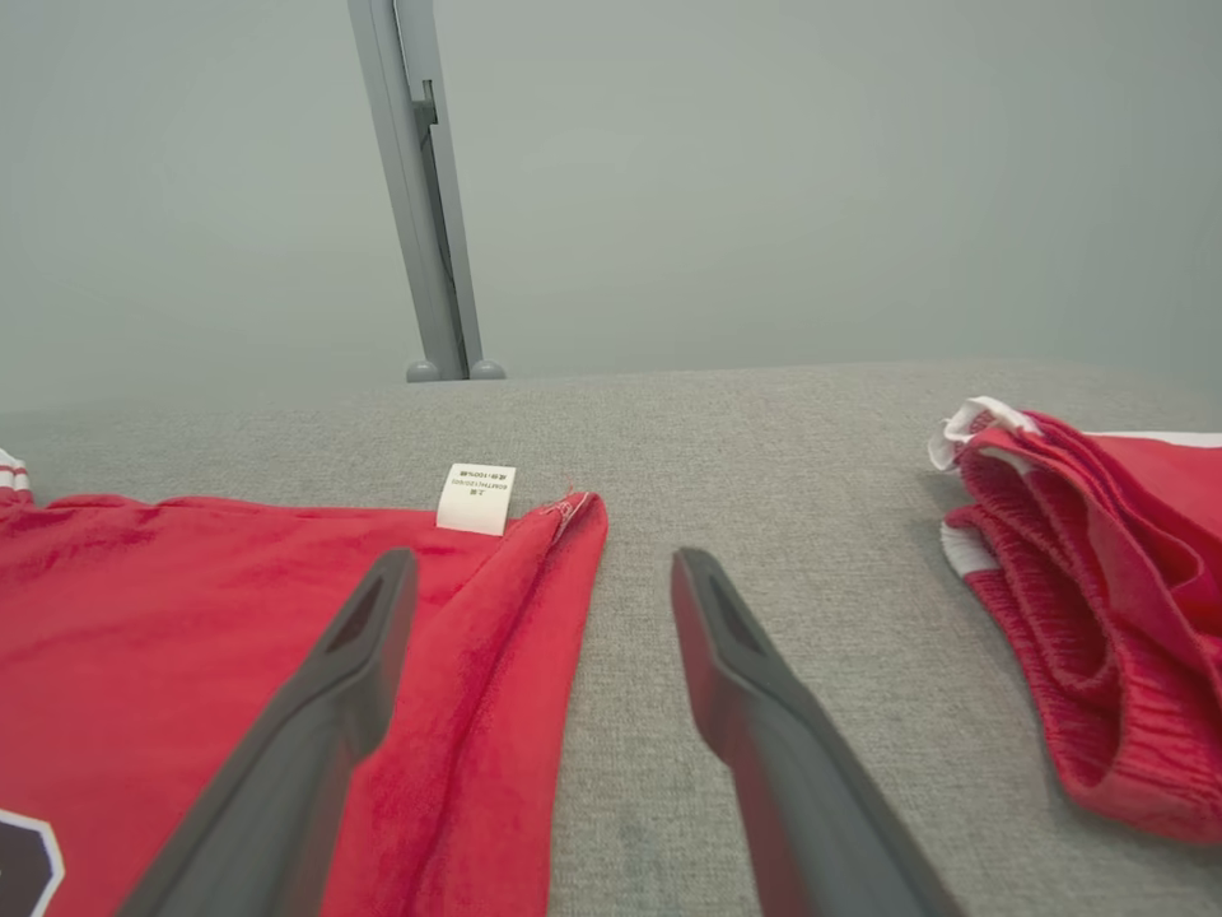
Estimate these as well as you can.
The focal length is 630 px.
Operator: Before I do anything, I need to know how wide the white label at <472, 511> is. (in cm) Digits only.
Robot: 2.5
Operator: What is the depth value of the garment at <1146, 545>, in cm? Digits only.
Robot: 14.2
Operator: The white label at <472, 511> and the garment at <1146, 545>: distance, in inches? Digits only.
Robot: 7.4
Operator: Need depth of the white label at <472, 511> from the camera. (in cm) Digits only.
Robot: 23.2
